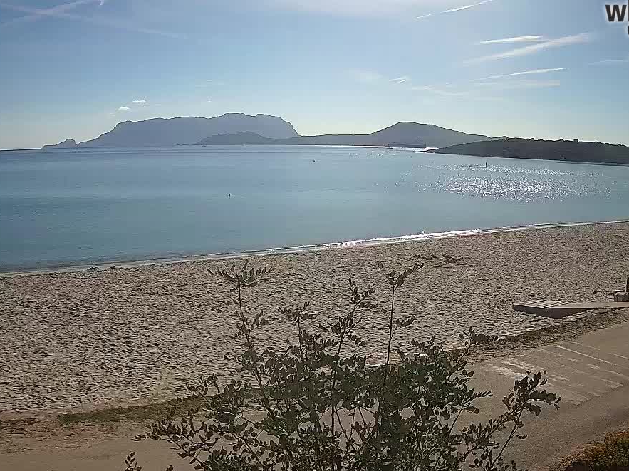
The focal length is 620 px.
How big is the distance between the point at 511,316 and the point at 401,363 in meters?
12.9

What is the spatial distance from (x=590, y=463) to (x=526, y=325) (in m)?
8.85

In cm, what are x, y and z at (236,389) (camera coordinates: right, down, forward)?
(-37, 73, 293)

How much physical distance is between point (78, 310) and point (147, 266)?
8.67 metres

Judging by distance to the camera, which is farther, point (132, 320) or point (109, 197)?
point (109, 197)

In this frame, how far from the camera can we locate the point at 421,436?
9.52 ft

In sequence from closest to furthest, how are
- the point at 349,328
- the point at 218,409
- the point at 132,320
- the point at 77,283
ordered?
the point at 218,409
the point at 349,328
the point at 132,320
the point at 77,283

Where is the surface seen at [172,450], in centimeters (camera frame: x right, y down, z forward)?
(-165, 250, 713)

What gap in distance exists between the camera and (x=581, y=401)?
826 centimetres

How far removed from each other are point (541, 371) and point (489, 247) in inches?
766

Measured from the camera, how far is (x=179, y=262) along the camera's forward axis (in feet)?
87.4

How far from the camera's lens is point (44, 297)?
1878 centimetres

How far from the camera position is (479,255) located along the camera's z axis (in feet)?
85.3

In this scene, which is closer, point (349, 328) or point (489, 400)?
point (349, 328)

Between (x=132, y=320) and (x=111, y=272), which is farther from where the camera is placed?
(x=111, y=272)

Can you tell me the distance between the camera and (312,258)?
2593 cm

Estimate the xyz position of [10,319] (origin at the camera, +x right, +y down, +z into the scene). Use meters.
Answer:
(-8.02, 2.23, 15.93)

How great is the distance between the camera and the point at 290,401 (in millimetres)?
2852

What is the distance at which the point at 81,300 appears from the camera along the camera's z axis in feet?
59.4

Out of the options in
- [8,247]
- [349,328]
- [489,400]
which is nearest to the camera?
[349,328]

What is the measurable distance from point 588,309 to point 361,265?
1035 centimetres

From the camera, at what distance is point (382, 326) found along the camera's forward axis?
1448 centimetres

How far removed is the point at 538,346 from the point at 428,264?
1248 centimetres
